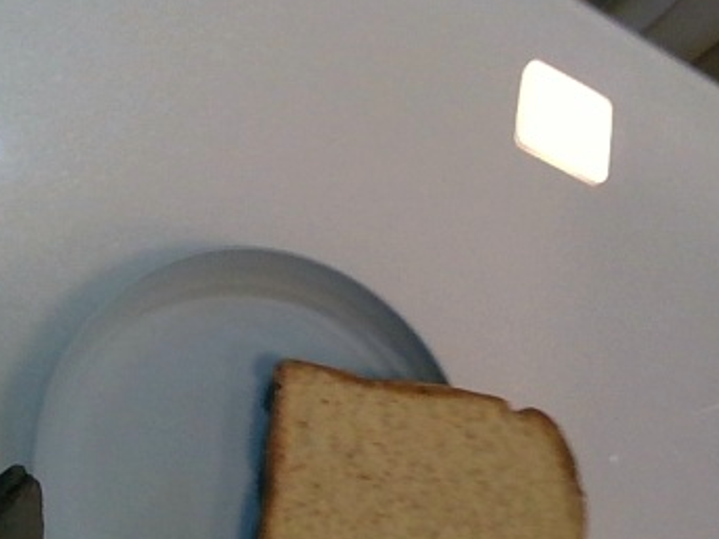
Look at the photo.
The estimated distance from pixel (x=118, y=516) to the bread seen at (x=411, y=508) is 12.1 cm.
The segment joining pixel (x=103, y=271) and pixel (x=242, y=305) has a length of 6.5 cm.
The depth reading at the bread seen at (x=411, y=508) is 34.8 cm.
